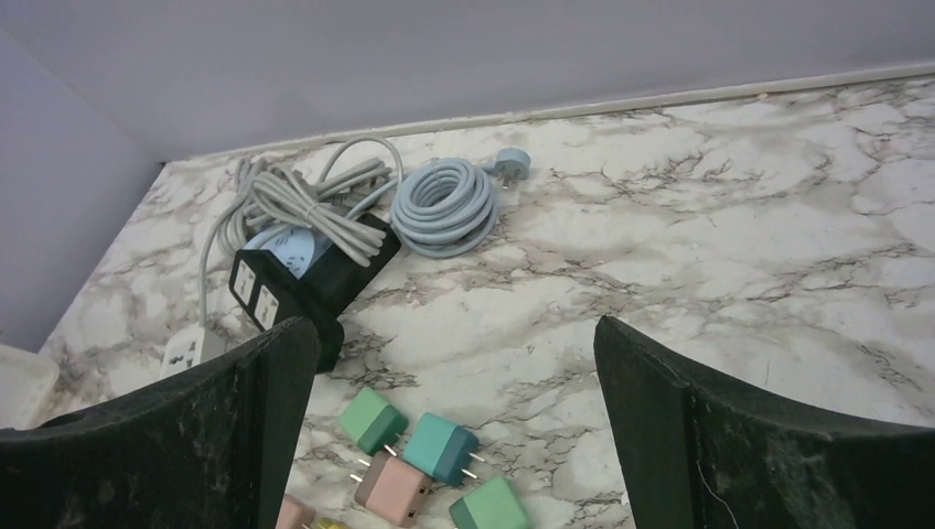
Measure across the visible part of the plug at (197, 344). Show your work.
True size: about 5.9 cm
Opposite edges: (163, 358), (218, 336)
Apparent size = sqrt((218 - 163)^2 + (358 - 336)^2) = 59 px
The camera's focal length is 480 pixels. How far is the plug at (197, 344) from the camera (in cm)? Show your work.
Depth = focal length * true size / apparent size = 480 * 5.9 / 59 = 48.0 cm
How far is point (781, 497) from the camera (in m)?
0.060
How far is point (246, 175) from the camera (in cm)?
67.2
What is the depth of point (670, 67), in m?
0.506
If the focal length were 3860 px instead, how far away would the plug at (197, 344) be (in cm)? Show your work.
Depth = focal length * true size / apparent size = 3860 * 5.9 / 59 = 386.0 cm
